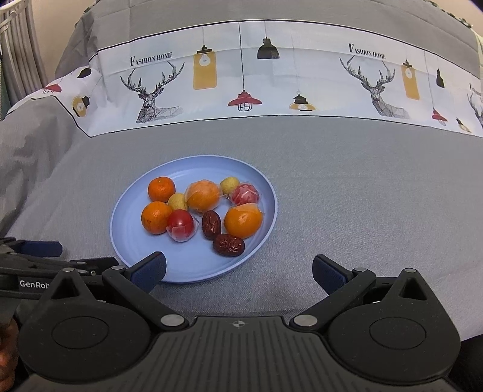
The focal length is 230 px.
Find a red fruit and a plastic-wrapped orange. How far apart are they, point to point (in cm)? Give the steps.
Red fruit: at (245, 194), depth ≈ 26.3 cm
Plastic-wrapped orange: at (202, 195), depth ≈ 25.6 cm
Difference across the image ≈ 5.0 cm
Depth difference = 26.3 - 25.6 = 0.7 cm
Straight-line distance = √(difference across the image² + depth difference²) = √(5.0² + 0.7²) = 5.0 cm
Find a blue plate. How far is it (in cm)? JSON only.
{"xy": [192, 260], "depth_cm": 22.9}
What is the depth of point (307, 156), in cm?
35.3
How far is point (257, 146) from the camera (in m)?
0.383
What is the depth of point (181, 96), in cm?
52.8
